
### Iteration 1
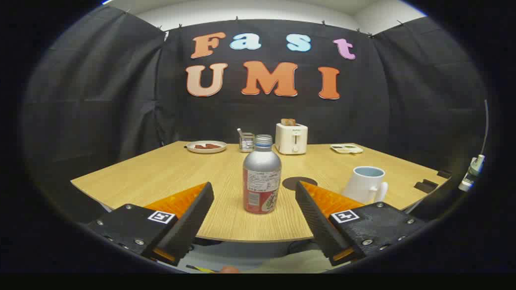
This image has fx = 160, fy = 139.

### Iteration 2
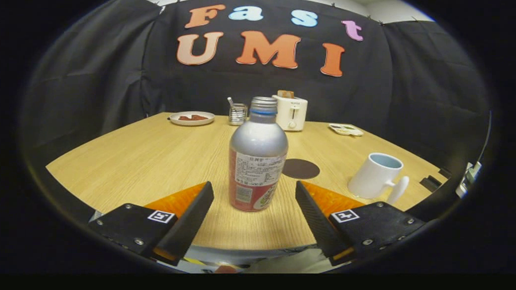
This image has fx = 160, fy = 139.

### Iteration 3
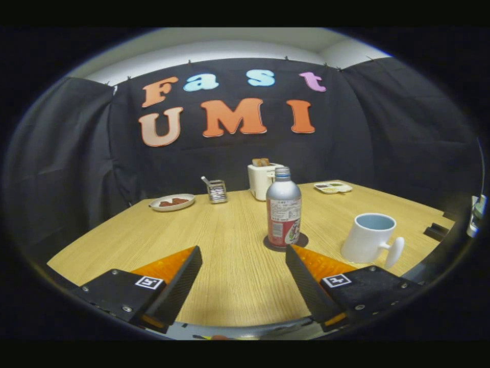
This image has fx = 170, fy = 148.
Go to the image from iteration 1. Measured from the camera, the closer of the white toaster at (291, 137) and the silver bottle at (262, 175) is the silver bottle.
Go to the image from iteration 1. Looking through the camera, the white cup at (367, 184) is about 22.3 centimeters away.
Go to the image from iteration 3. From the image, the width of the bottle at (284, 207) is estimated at 5.9 centimeters.
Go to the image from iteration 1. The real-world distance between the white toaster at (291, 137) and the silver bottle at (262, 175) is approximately 45.2 centimeters.
